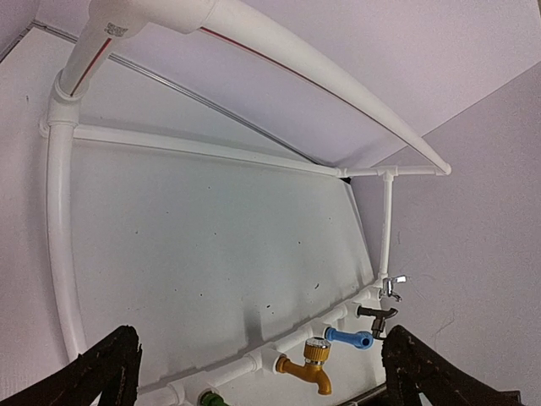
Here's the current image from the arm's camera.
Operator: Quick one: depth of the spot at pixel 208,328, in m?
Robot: 0.418 meters
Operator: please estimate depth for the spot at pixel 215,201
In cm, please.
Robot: 55.5 centimeters
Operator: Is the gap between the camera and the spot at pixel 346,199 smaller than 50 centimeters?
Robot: no
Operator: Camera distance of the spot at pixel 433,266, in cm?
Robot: 75.9 centimeters
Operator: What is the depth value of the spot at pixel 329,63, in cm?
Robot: 16.3 centimeters
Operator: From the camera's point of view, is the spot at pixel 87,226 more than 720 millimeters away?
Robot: no
